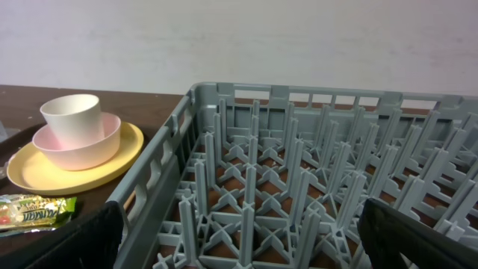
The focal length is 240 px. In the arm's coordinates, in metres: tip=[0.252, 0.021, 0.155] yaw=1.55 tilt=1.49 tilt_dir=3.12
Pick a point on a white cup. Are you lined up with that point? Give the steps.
White cup: at (63, 116)
Spot straight below the gripper: below the image
Gap right in the image ≈ -0.233 m
Gap up in the image ≈ 0.222 m
Image right, in the arm's axes = (cos(yaw), sin(yaw)) = (cos(1.55), sin(1.55)) = (0.021, 1.000)
Image up, in the arm's axes = (-sin(yaw), cos(yaw)) = (-1.000, 0.021)
Move = gap right * image right + gap up * image up = -0.233 * (0.021, 1.000) + 0.222 * (-1.000, 0.021) = (-0.227, -0.228) m
New position = tip + move = (0.252, 0.021) + (-0.227, -0.228) = (0.025, -0.207) m
Distance to move = sqrt((-0.227)^2 + (-0.228)^2) = 0.322 m
Lined up (within 0.02 m)? 0.322 >= 0.02, so no
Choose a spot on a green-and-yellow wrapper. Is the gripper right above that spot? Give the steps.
Green-and-yellow wrapper: at (28, 210)
Spot straight below the gripper: below the image
Gap right in the image ≈ -0.249 m
Gap up in the image ≈ 0.136 m
Image right, in the arm's axes = (cos(yaw), sin(yaw)) = (cos(1.55), sin(1.55)) = (0.021, 1.000)
Image up, in the arm's axes = (-sin(yaw), cos(yaw)) = (-1.000, 0.021)
Move = gap right * image right + gap up * image up = -0.249 * (0.021, 1.000) + 0.136 * (-1.000, 0.021) = (-0.141, -0.246) m
New position = tip + move = (0.252, 0.021) + (-0.141, -0.246) = (0.111, -0.225) m
Distance to move = sqrt((-0.141)^2 + (-0.246)^2) = 0.284 m
Lined up (within 0.02 m)? 0.284 >= 0.02, so no
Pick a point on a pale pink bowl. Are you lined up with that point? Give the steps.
Pale pink bowl: at (82, 158)
Spot straight below the gripper: below the image
Gap right in the image ≈ -0.220 m
Gap up in the image ≈ 0.212 m
Image right, in the arm's axes = (cos(yaw), sin(yaw)) = (cos(1.55), sin(1.55)) = (0.021, 1.000)
Image up, in the arm's axes = (-sin(yaw), cos(yaw)) = (-1.000, 0.021)
Move = gap right * image right + gap up * image up = -0.220 * (0.021, 1.000) + 0.212 * (-1.000, 0.021) = (-0.217, -0.216) m
New position = tip + move = (0.252, 0.021) + (-0.217, -0.216) = (0.035, -0.195) m
Distance to move = sqrt((-0.217)^2 + (-0.216)^2) = 0.306 m
Lined up (within 0.02 m)? 0.306 >= 0.02, so no
